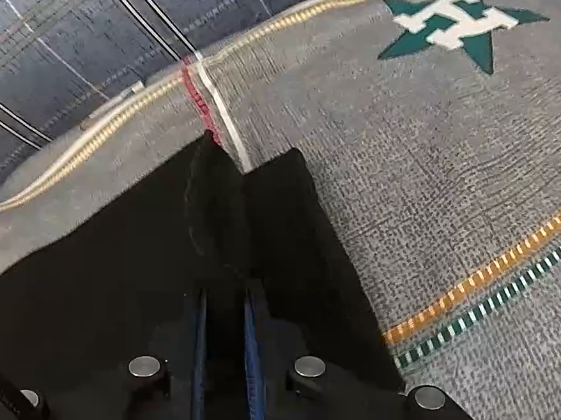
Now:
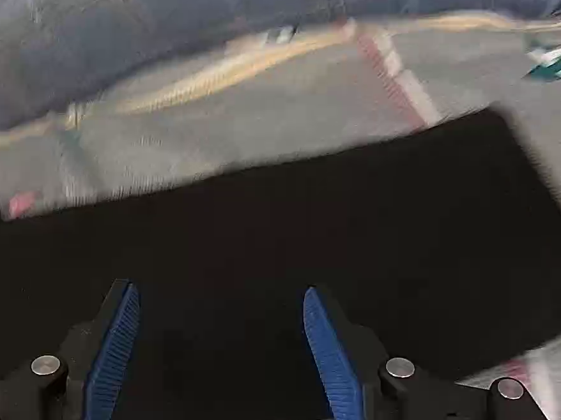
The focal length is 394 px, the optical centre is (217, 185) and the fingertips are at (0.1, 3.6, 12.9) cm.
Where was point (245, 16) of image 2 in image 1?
[94, 80]
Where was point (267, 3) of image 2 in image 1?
[107, 60]
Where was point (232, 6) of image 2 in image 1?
[78, 73]
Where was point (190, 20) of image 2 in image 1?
[47, 99]
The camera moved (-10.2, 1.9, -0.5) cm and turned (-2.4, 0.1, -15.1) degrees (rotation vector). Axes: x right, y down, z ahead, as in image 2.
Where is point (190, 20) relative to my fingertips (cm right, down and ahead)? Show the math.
Match in image 1: (47, 99)
Lens distortion: too large to triangulate
Depth by eye: about 31.6 cm
Right of the camera: about -2.3 cm
Down from the camera: about -14.1 cm
From the fingertips = (right, down, depth) - fingertips = (-2.3, -14.1, 31.6) - (0.1, 3.6, 12.9) = (-2.4, -17.7, 18.7) cm
Between the fingers? no
